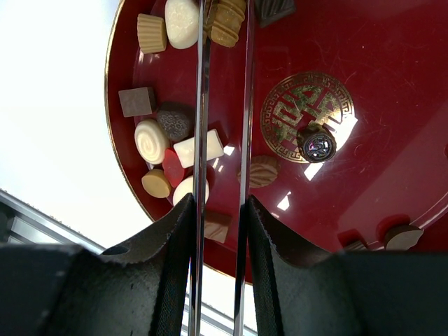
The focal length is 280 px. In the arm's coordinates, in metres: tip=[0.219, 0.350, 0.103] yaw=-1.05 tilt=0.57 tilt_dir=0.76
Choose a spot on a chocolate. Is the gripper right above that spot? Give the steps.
Chocolate: at (137, 101)
Where the gripper would land: (237, 157)
Error right in the picture ≈ -0.074 m
Error up in the picture ≈ 0.045 m
Picture right, in the arm's axes = (cos(yaw), sin(yaw)) = (cos(-1.05), sin(-1.05)) = (0.498, -0.867)
Picture up, in the arm's axes = (-sin(yaw), cos(yaw)) = (0.867, 0.498)
Move = error right × picture right + error up × picture up = -0.074 × (0.498, -0.867) + 0.045 × (0.867, 0.498) = (0.002, 0.087) m
Goal = tip + move = (0.219, 0.350) + (0.002, 0.087) = (0.221, 0.437) m
Length of the move = √(0.002² + 0.087²) = 0.087 m
Lined up (within 0.02 m)? 0.087 ≥ 0.02, so no
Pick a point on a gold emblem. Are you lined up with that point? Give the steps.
Gold emblem: at (306, 97)
Where the gripper would land: (237, 157)
Error right in the picture ≈ 0.051 m
Error up in the picture ≈ 0.049 m
Picture right, in the arm's axes = (cos(yaw), sin(yaw)) = (cos(-1.05), sin(-1.05)) = (0.498, -0.867)
Picture up, in the arm's axes = (-sin(yaw), cos(yaw)) = (0.867, 0.498)
Move = error right × picture right + error up × picture up = 0.051 × (0.498, -0.867) + 0.049 × (0.867, 0.498) = (0.068, -0.020) m
Goal = tip + move = (0.219, 0.350) + (0.068, -0.020) = (0.287, 0.330) m
Length of the move = √(0.068² + (-0.020)²) = 0.071 m
Lined up (within 0.02 m)? 0.071 ≥ 0.02, so no
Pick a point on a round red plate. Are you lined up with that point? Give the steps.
Round red plate: at (372, 57)
Where the gripper would land: (237, 157)
Error right in the picture ≈ 0.094 m
Error up in the picture ≈ 0.077 m
Picture right, in the arm's axes = (cos(yaw), sin(yaw)) = (cos(-1.05), sin(-1.05)) = (0.498, -0.867)
Picture up, in the arm's axes = (-sin(yaw), cos(yaw)) = (0.867, 0.498)
Move = error right × picture right + error up × picture up = 0.094 × (0.498, -0.867) + 0.077 × (0.867, 0.498) = (0.114, -0.043) m
Goal = tip + move = (0.219, 0.350) + (0.114, -0.043) = (0.333, 0.307) m
Length of the move = √(0.114² + (-0.043)²) = 0.122 m
Lined up (within 0.02 m)? 0.122 ≥ 0.02, so no
